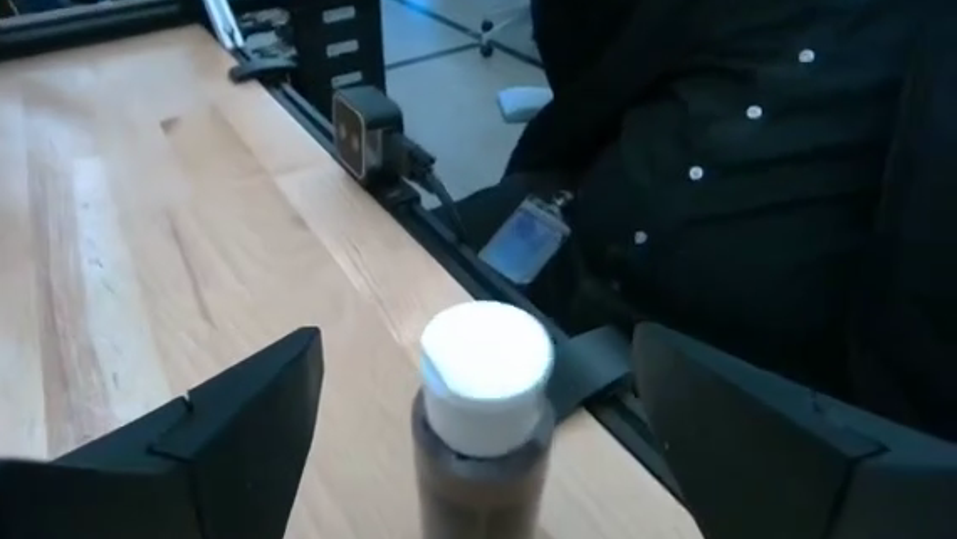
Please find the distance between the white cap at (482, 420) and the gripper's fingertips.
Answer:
1.5 cm
